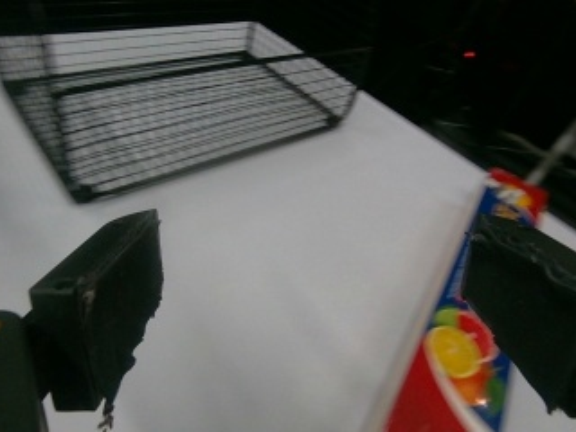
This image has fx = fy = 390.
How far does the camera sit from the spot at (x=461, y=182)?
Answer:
0.457 m.
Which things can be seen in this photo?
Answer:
A black wire basket, a colorful box with fruit pictures, a white table and two dark gripper fingers are in view.
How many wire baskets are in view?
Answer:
One
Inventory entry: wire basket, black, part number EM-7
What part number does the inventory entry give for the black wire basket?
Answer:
The part number given for the black wire basket is EM-7.
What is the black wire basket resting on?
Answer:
A white tabletop
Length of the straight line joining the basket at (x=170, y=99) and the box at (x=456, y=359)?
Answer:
0.379 m.
